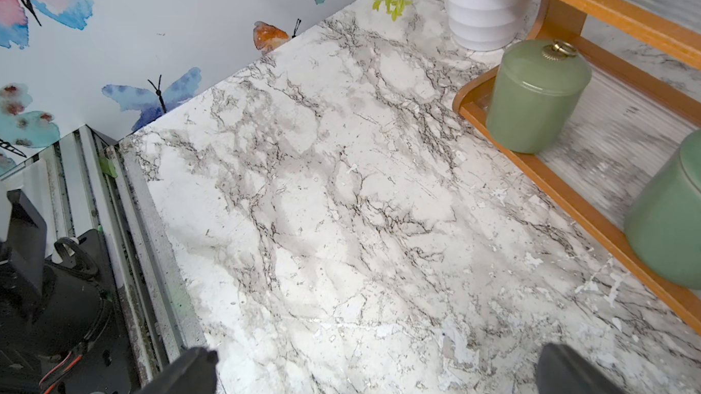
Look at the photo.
the flower pot @ (487, 7) approach depth from the gripper tips (cm):
37.4
lateral gap from the gripper to the flower pot @ (487, 7) (cm; count right as positive):
12.9
the flower pot @ (487, 7) up/down offset (gripper frame) (cm; positive means up):
7.0
